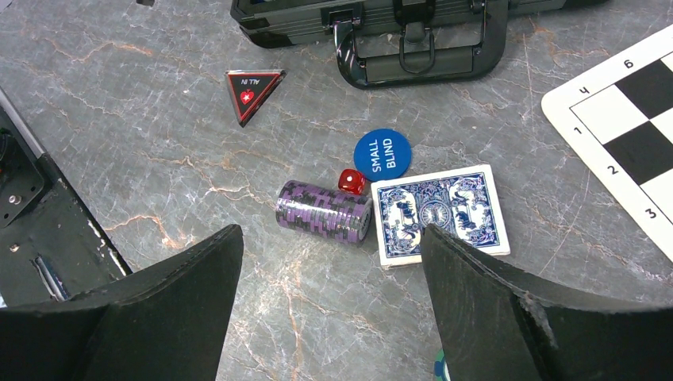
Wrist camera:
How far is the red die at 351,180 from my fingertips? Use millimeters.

131

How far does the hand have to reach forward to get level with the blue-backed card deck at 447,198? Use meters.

0.074

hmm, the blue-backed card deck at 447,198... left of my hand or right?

right

